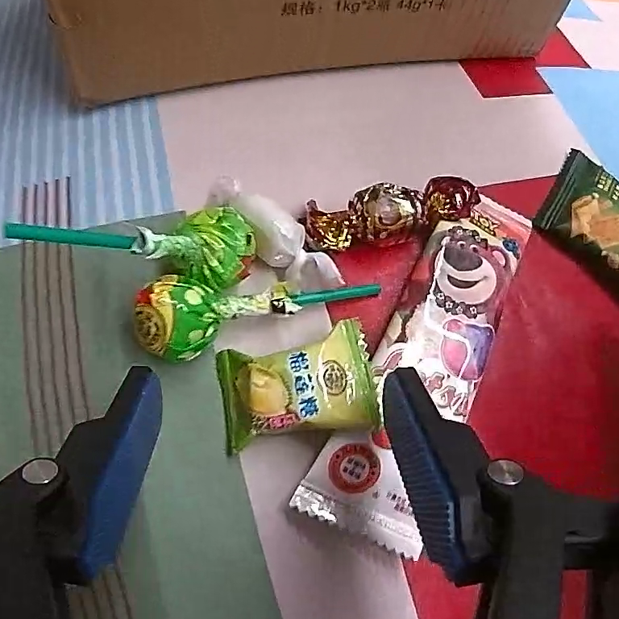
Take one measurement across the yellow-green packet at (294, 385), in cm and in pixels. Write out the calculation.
Physical size ≈ 4.2 cm
Opposite edges: (223, 397), (370, 373)
Size in the image = √((370 − 223)² + (397 − 373)²) = 149 px
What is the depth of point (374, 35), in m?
0.19
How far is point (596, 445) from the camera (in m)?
0.13
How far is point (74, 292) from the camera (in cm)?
15.2
